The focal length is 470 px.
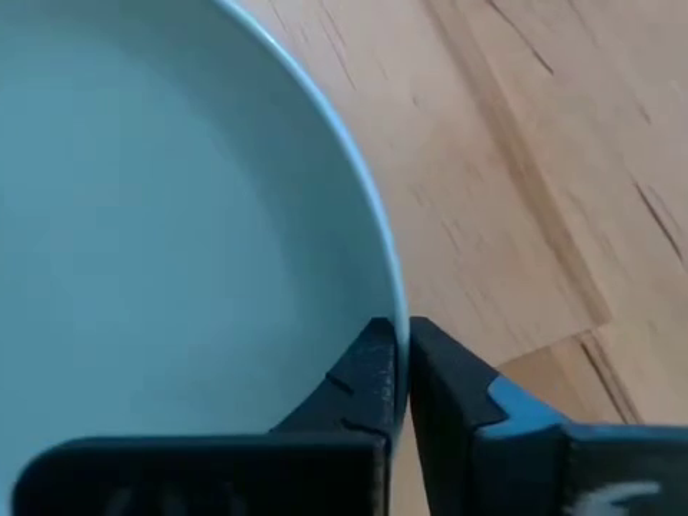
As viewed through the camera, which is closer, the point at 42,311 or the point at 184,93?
the point at 184,93

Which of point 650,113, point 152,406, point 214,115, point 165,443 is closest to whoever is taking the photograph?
point 165,443

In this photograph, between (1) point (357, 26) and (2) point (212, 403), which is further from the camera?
(2) point (212, 403)

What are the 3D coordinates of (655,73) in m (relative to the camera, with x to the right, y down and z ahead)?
(0.065, -0.038, 0.094)

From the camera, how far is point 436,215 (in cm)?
11.1

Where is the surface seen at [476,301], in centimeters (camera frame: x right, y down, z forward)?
(3.2, 1.1, 11.2)

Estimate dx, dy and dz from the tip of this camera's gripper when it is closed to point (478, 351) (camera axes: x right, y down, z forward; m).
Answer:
(0.019, 0.004, 0.005)

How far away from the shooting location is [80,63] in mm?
125

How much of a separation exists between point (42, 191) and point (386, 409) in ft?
0.408

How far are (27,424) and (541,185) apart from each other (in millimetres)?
170

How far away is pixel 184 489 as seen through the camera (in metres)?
0.035

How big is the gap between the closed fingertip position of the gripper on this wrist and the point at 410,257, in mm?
20

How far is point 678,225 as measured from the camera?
0.320 feet

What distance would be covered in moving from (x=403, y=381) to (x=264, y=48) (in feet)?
0.268

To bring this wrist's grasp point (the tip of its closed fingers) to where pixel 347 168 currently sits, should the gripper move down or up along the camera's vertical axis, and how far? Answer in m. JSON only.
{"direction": "up", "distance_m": 0.039}

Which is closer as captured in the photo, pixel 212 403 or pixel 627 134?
pixel 627 134

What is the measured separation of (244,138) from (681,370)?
0.117 m

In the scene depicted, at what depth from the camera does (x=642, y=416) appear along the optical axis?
106 millimetres

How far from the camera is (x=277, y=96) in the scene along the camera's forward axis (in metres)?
0.112

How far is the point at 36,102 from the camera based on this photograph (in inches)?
5.12

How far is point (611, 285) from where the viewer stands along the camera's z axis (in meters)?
0.103

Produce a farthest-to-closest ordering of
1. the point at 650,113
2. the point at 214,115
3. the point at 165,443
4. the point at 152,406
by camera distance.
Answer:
the point at 152,406
the point at 214,115
the point at 650,113
the point at 165,443

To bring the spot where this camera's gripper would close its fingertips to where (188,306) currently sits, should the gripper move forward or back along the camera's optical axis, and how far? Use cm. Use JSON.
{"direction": "forward", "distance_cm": 2.4}

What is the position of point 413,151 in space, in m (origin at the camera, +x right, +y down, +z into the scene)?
(0.017, -0.025, 0.110)

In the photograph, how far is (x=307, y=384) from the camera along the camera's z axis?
4.89 inches

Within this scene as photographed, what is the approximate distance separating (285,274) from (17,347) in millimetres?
95
